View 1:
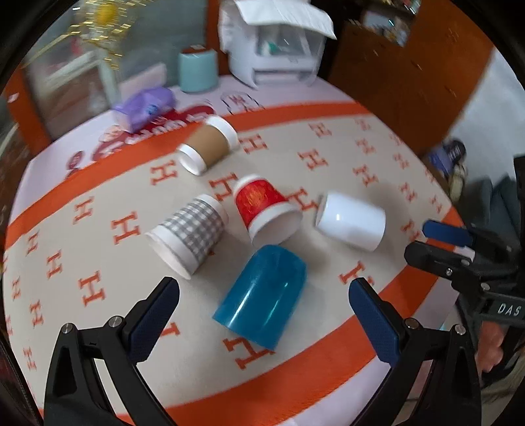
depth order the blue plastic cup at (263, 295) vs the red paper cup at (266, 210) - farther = The red paper cup
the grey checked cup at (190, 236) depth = 198 millimetres
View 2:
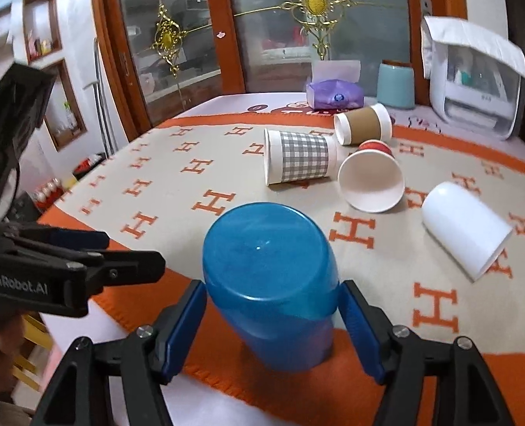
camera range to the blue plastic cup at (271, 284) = 89 millimetres
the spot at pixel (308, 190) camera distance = 288 millimetres
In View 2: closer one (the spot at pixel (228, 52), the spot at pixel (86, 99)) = The spot at pixel (228, 52)
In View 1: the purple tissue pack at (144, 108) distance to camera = 341 millimetres
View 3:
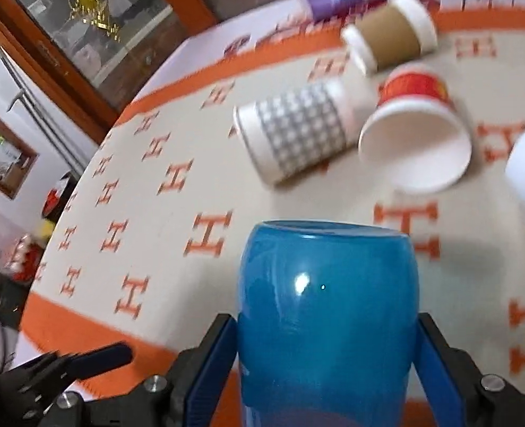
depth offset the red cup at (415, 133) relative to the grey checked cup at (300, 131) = -45 millimetres
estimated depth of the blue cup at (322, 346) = 90 millimetres
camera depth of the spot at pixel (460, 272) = 162 millimetres
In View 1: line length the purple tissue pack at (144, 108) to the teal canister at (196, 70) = 176 millimetres
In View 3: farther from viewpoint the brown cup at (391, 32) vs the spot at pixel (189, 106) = The spot at pixel (189, 106)
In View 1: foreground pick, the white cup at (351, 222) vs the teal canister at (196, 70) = The white cup
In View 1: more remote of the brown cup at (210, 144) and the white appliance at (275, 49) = The white appliance
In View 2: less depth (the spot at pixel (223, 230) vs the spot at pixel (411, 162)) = The spot at pixel (223, 230)
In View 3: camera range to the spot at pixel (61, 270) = 435 millimetres
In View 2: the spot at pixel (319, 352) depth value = 120 millimetres
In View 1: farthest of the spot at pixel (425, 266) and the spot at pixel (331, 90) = The spot at pixel (331, 90)
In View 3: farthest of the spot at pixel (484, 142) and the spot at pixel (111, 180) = The spot at pixel (111, 180)
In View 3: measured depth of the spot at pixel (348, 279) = 91 millimetres
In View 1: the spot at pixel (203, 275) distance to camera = 237 millimetres
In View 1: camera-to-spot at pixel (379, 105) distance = 1407 millimetres
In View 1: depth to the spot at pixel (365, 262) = 270 millimetres
